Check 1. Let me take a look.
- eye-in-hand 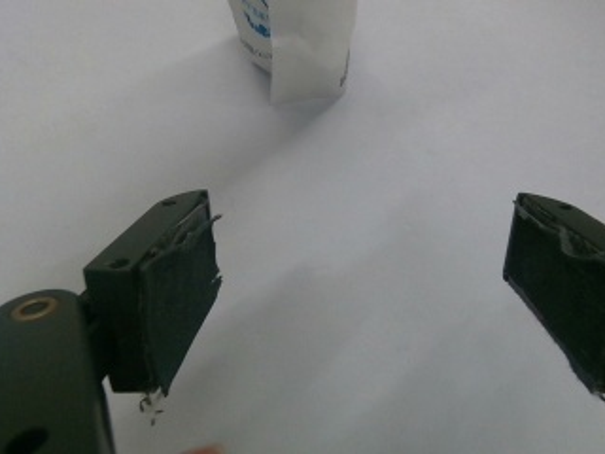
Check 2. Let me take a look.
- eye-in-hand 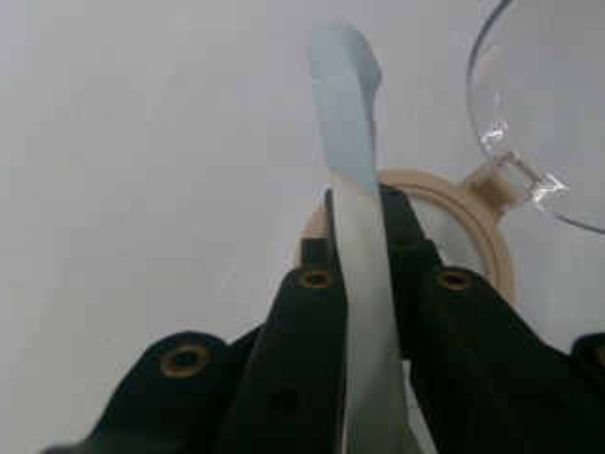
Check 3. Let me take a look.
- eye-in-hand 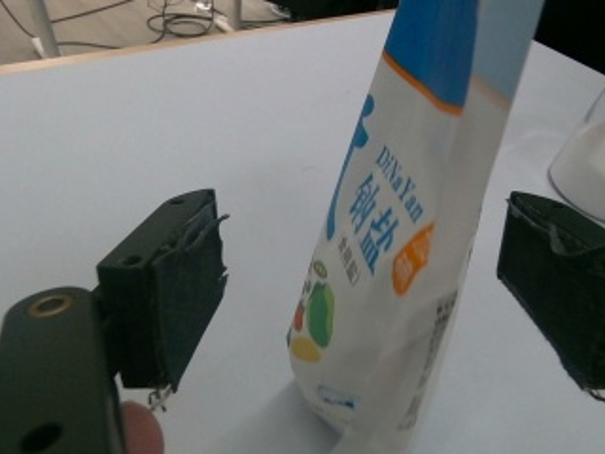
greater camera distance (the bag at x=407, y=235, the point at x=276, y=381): the point at x=276, y=381
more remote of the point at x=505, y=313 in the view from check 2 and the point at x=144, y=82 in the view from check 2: the point at x=144, y=82 in the view from check 2
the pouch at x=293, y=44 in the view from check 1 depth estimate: 14.5 centimetres
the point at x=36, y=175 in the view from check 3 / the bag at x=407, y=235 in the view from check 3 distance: 23.2 centimetres
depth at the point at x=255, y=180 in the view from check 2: 24.6 centimetres
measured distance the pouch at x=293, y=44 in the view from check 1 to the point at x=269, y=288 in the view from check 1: 8.5 centimetres
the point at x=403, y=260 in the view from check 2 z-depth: 8.7 centimetres
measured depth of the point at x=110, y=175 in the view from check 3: 25.1 centimetres
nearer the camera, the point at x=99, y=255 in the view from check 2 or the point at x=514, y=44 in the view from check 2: the point at x=99, y=255 in the view from check 2
